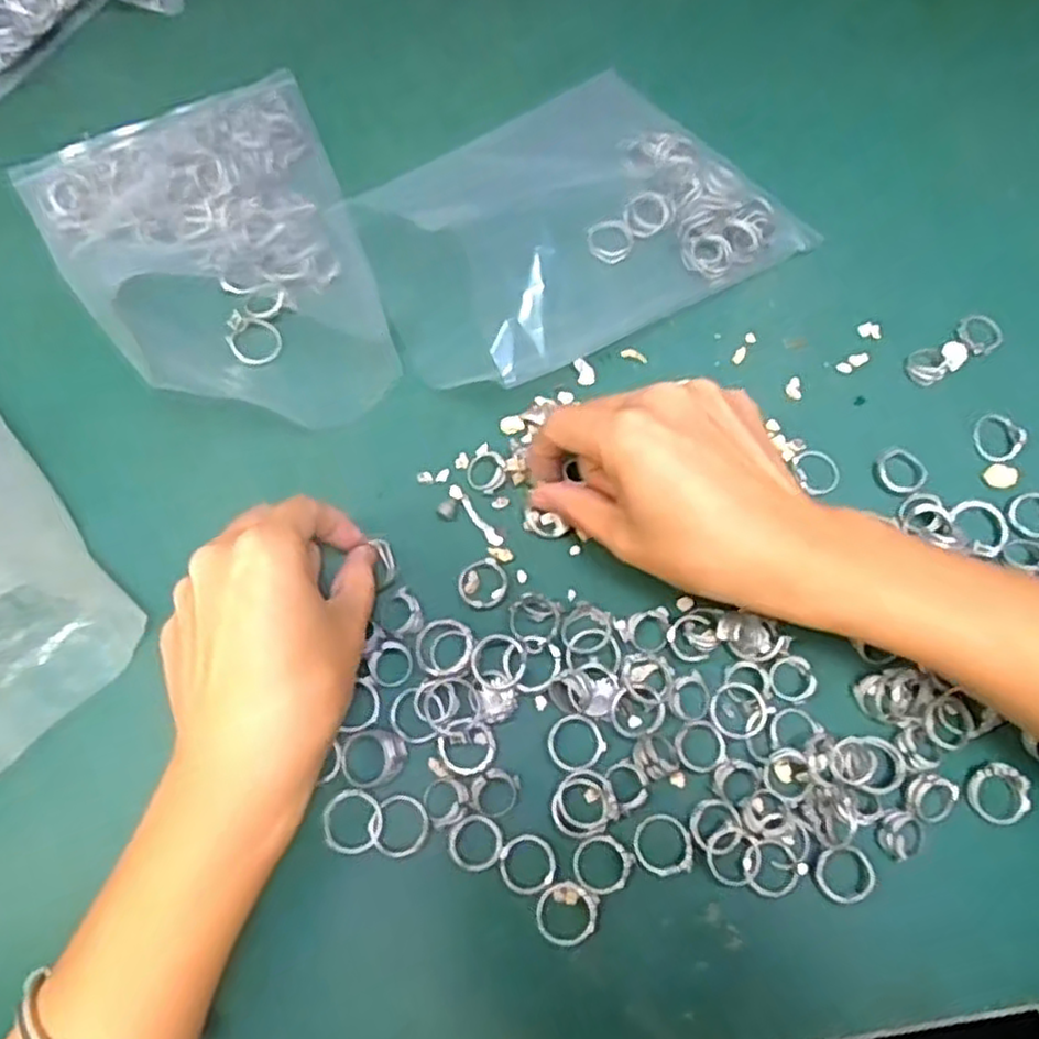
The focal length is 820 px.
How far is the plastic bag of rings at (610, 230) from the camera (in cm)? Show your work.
Opposite edges: (409, 366), (769, 195)
Physical size ≈ 19.5 cm
Apparent size = √((769 - 409)² + (366 - 195)²) = 399 px
Depth = focal length · physical size / apparent size = 820 · 19.5 / 399 = 40.1 cm
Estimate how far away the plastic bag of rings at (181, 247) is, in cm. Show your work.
Opposite edges: (206, 97), (331, 427)
Physical size ≈ 16.5 cm
Apparent size = √((331 - 206)² + (427 - 97)²) = 353 px
Depth = focal length · physical size / apparent size = 820 · 16.5 / 353 = 38.3 cm
